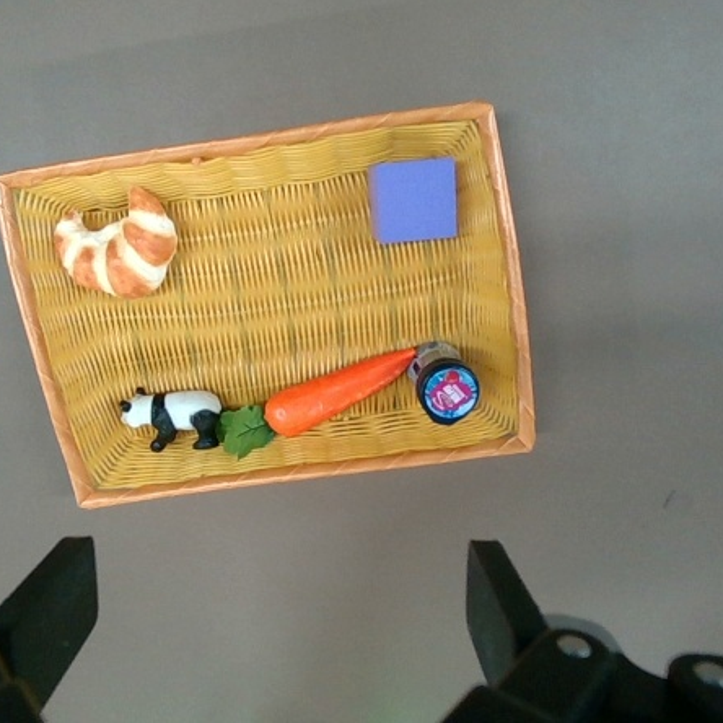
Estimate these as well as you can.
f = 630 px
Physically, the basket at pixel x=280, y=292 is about 0.397 m in length.
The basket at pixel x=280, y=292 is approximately 0.280 m in width.
